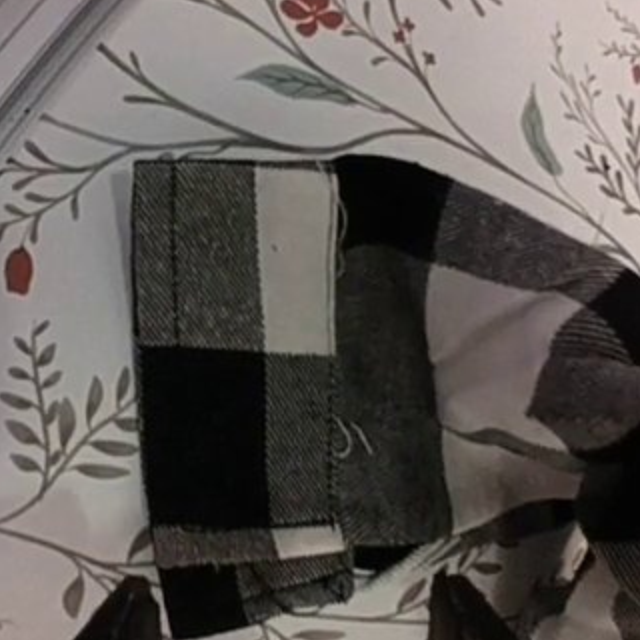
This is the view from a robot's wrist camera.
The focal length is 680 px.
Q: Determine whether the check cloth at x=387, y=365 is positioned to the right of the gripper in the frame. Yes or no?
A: yes
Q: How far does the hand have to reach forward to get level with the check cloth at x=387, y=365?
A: Close to 66 mm.
